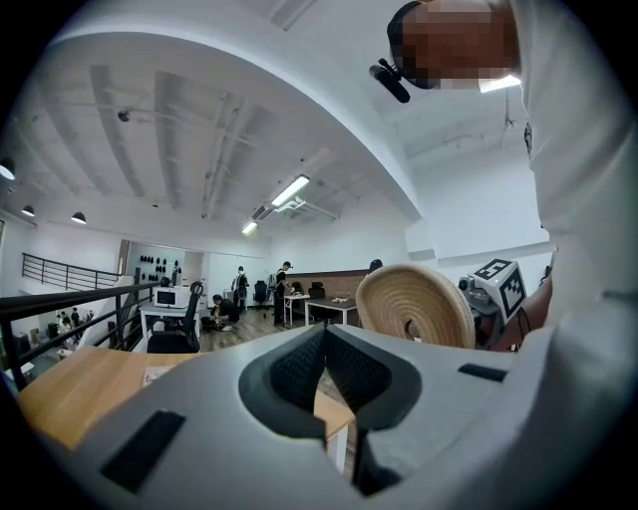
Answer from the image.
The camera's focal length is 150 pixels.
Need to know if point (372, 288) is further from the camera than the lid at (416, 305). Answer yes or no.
Yes

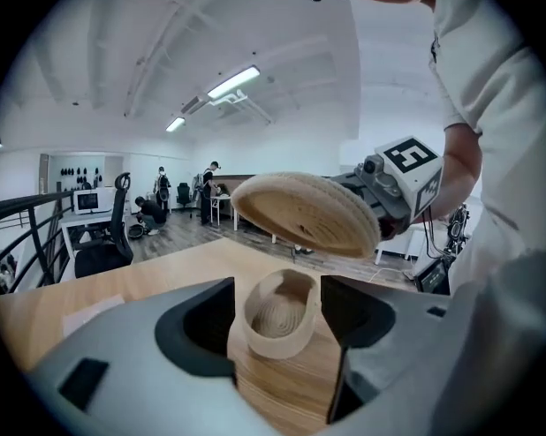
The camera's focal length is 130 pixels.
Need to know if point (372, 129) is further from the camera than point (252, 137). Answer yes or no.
No

